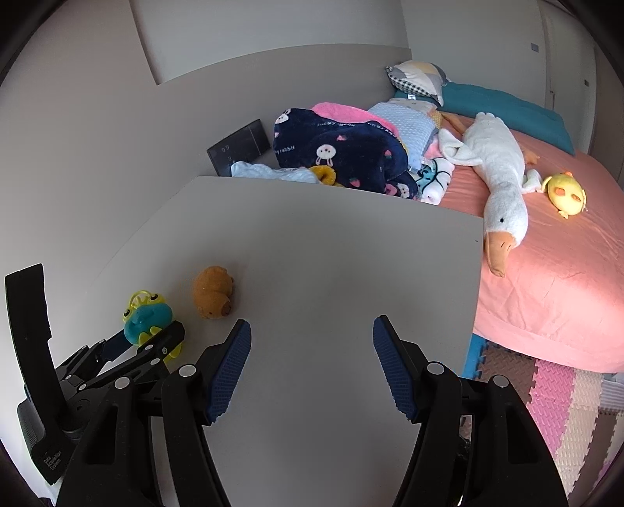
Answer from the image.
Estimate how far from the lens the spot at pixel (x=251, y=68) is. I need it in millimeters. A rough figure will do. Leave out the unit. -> 427
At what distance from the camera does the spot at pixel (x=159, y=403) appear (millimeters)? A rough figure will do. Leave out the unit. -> 61
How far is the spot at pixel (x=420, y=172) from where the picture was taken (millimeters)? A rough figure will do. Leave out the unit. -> 613
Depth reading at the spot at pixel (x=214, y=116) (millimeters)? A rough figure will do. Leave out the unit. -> 410
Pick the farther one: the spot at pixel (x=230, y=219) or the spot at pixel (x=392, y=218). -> spot at pixel (x=230, y=219)
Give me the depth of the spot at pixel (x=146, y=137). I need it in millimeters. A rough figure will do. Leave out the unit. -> 307
